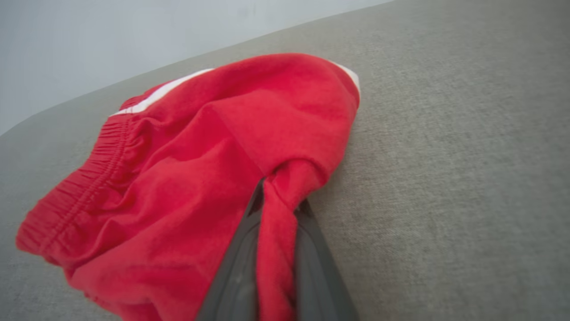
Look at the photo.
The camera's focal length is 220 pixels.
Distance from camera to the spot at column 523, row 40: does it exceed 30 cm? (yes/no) no
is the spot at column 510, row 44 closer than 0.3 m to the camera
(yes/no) yes
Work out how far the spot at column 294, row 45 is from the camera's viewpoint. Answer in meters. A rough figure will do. 0.23 m
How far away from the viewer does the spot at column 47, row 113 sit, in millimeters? 275 mm
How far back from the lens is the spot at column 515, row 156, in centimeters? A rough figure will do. 10 cm
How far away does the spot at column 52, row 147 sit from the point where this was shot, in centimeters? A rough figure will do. 21 cm
